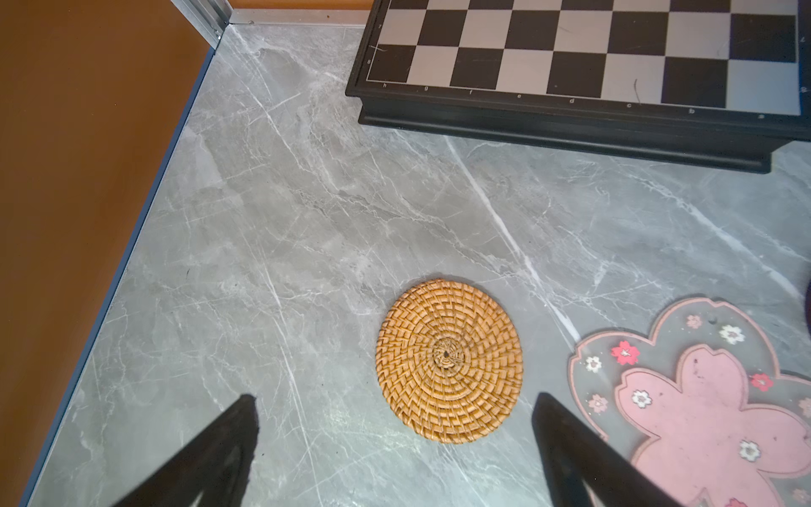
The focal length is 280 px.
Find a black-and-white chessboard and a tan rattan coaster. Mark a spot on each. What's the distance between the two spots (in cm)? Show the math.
Black-and-white chessboard: at (694, 53), depth ≈ 19.3 cm
Tan rattan coaster: at (449, 347), depth ≈ 21.3 cm
Gap across the image ≈ 25.2 cm
Depth gap = 21.3 − 19.3 = 2.0 cm
Total distance = √(gap across the image² + depth gap²) = √(25.2² + 2.0²) = 25.3 cm
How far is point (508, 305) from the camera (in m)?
0.22
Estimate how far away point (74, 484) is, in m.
0.26
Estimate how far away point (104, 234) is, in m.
0.34
